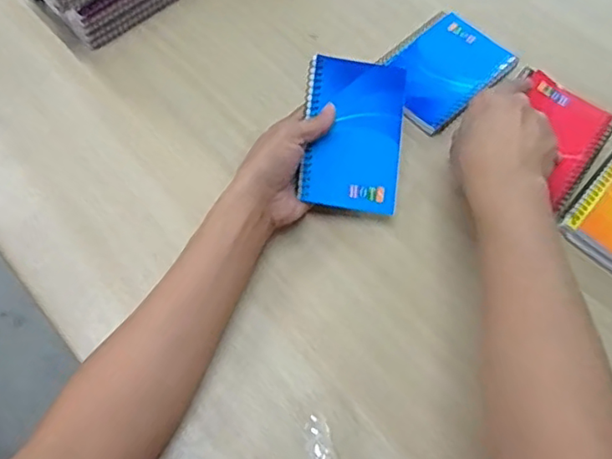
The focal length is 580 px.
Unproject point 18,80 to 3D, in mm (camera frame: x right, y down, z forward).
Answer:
(-295, -152, 556)

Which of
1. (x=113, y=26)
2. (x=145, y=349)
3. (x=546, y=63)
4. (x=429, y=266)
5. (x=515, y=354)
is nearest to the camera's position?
(x=515, y=354)

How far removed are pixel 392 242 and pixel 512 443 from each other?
214 millimetres

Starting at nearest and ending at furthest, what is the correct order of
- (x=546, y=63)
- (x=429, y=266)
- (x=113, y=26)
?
(x=429, y=266) → (x=113, y=26) → (x=546, y=63)

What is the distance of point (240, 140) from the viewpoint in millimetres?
533

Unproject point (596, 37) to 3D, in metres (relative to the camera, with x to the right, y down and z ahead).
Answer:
(0.320, -0.217, 0.675)

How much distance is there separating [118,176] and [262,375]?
218 mm

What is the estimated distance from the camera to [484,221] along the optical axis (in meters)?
0.405

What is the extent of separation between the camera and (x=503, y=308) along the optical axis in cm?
35.7

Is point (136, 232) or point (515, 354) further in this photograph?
point (136, 232)

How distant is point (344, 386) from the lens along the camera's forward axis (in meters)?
0.455

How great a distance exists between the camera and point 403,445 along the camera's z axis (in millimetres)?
443

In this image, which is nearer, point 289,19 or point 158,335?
point 158,335

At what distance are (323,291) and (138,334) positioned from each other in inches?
6.08

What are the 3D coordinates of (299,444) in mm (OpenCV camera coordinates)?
(-7, 153, 432)

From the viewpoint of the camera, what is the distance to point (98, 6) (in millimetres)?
534

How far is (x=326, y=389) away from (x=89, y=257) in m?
0.217

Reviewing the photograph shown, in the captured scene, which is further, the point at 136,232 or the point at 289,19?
the point at 289,19

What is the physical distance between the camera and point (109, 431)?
0.369 meters

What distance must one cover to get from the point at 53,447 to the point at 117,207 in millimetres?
209

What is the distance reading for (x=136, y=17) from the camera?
1.913ft

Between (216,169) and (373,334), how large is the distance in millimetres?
196

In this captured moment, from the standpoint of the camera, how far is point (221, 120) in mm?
544
